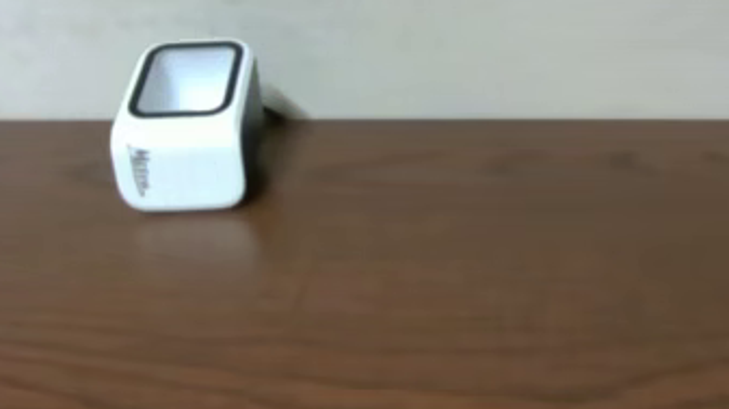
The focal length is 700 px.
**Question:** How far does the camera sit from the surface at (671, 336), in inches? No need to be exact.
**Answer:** about 14in

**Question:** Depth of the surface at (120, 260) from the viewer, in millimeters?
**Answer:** about 458mm

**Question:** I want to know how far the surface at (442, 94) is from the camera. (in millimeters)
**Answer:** about 591mm

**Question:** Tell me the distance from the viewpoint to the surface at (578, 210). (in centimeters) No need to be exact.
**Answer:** about 46cm

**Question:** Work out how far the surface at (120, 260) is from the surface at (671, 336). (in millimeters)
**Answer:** about 331mm

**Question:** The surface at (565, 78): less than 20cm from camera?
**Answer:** no

